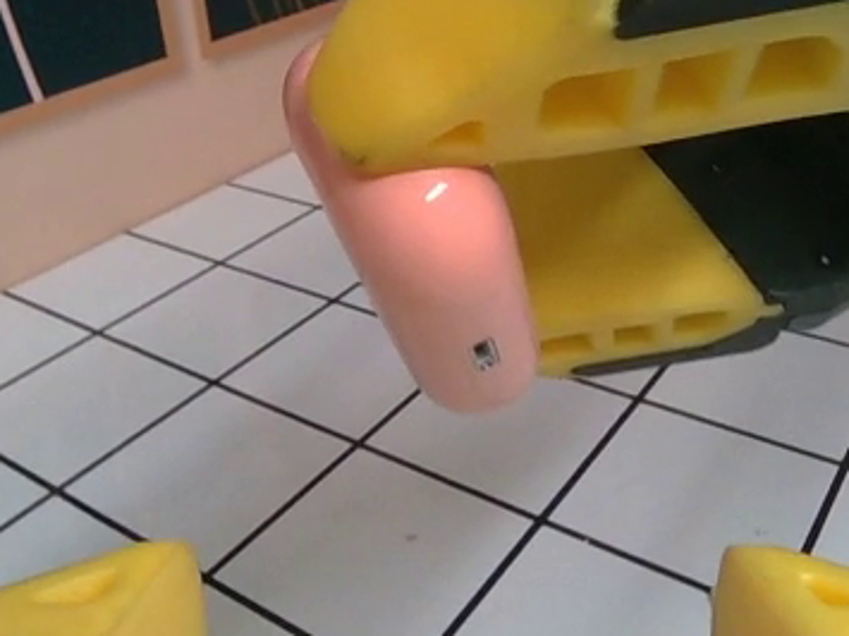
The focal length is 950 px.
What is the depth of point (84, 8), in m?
0.621
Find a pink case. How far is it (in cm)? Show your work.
Location: (429, 235)
Opposite edges: (350, 255), (496, 182)
Size in pixels = sqrt((496 - 350)**2 + (255 - 182)**2) = 163 px
Actual size ~ 2.0 cm
Depth = focal length * actual size / size in pixels = 950 * 2.0 / 163 = 11.7 cm
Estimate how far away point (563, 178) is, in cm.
17.5
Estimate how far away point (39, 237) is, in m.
0.629
